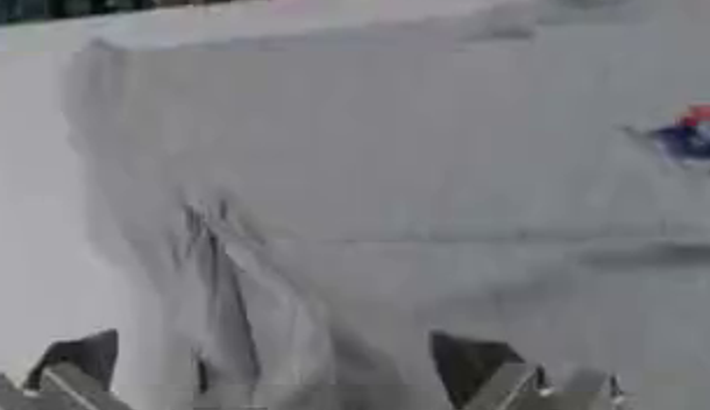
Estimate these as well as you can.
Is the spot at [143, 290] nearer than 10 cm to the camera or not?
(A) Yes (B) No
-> B
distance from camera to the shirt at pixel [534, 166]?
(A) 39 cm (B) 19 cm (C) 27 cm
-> A
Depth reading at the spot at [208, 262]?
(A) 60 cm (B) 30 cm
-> B
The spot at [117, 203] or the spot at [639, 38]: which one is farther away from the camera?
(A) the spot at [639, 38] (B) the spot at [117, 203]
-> A
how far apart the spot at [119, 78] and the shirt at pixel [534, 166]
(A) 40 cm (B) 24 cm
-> B
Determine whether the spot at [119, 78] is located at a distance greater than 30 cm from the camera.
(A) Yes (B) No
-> A
